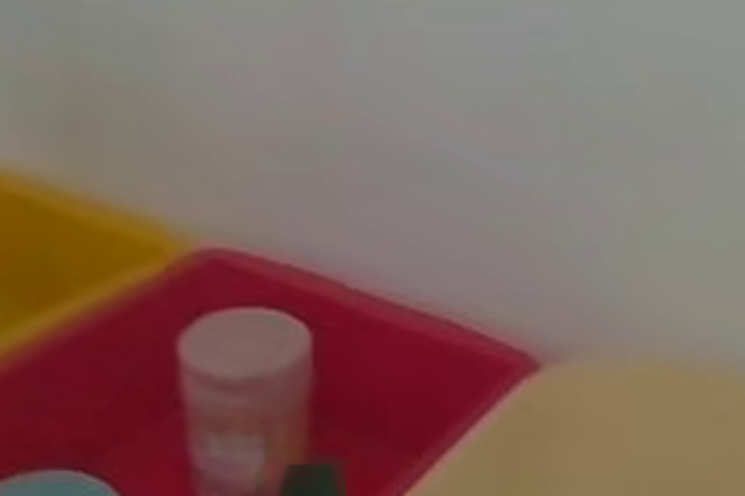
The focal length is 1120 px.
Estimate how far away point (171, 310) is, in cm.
49.5
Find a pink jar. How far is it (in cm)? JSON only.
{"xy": [247, 358], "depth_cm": 41.8}
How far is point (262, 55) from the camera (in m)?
0.498
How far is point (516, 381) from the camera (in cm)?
43.5
